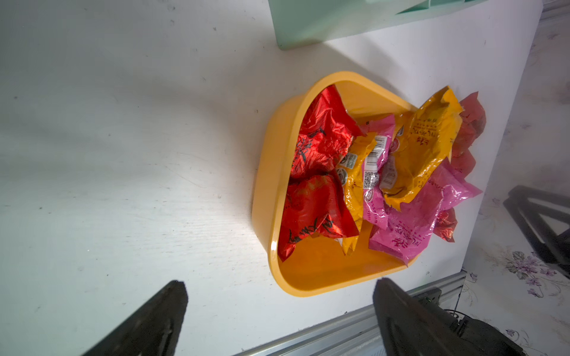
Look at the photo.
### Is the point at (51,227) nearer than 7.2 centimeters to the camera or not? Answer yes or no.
No.

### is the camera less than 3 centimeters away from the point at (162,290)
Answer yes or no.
No.

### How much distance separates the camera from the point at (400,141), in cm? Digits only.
19.2

